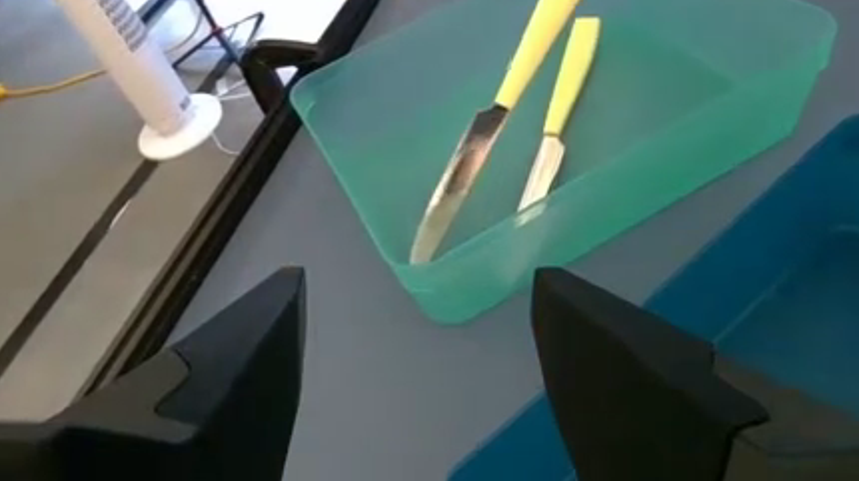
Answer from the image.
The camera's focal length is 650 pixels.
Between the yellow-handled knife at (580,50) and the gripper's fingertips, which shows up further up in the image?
the yellow-handled knife at (580,50)
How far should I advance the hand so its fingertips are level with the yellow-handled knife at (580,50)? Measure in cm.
34.2 cm
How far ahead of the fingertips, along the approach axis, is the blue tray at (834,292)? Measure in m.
0.156 m
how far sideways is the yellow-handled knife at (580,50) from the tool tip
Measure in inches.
5.4 in to the right
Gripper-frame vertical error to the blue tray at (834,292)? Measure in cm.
8.9 cm down
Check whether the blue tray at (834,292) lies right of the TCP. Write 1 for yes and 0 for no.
1
